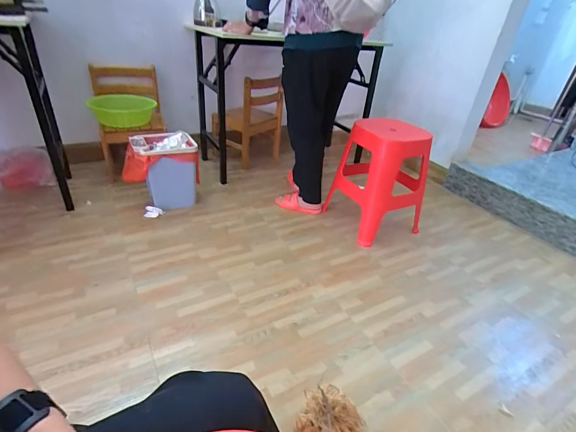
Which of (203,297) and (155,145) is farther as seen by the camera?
(155,145)

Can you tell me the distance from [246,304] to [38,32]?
1.486 metres

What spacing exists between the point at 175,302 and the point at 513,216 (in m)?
1.885

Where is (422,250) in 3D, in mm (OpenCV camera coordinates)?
(623, 159, 1526)

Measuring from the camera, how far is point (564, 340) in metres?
1.116

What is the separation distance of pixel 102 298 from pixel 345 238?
988 mm

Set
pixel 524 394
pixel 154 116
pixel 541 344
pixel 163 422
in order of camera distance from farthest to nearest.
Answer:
pixel 154 116, pixel 541 344, pixel 524 394, pixel 163 422

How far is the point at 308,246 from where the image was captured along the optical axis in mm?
1443

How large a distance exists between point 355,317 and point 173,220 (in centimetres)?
92.9

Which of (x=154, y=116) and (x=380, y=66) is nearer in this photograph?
(x=154, y=116)

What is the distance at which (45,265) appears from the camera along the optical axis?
1.200 meters

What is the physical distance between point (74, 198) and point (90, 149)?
1.152 ft

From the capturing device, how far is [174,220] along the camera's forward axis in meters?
1.539

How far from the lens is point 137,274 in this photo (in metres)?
1.198

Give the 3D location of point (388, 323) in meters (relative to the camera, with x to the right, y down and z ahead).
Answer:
(0.334, 0.359, 1.101)

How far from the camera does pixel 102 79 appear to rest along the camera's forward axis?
1756 mm

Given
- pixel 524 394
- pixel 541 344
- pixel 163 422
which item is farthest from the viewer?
pixel 541 344

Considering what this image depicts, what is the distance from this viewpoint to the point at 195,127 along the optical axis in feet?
7.440

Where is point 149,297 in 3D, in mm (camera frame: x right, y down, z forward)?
(-472, 277, 1127)

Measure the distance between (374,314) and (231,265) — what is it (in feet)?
1.859

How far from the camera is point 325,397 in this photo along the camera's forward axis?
684 mm

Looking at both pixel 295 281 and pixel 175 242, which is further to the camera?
pixel 175 242

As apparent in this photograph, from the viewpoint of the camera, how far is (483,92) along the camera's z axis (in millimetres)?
1970
